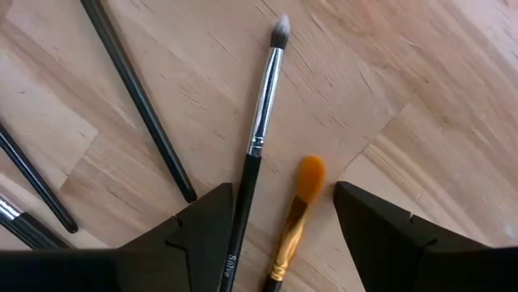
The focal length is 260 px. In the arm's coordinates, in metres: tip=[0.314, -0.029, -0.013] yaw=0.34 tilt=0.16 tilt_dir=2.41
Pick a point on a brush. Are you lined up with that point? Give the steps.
Brush: pixel (281, 29)
Where the gripper would land: (289, 189)
Offset right in the image ~ -0.006 m
Offset up in the image ~ 0.062 m
Image right, in the arm's axes = (cos(yaw), sin(yaw)) = (cos(0.34), sin(0.34)) = (0.943, 0.333)
Image up, in the arm's axes = (-sin(yaw), cos(yaw)) = (-0.333, 0.943)
Move = offset right * image right + offset up * image up = -0.006 * (0.943, 0.333) + 0.062 * (-0.333, 0.943) = (-0.026, 0.056) m
Target = tip + move = (0.314, -0.029) + (-0.026, 0.056) = (0.288, 0.027) m
Distance to move = sqrt((-0.026)**2 + 0.056**2) = 0.062 m
Lined up (within 0.02 m)? 0.062 >= 0.02, so no
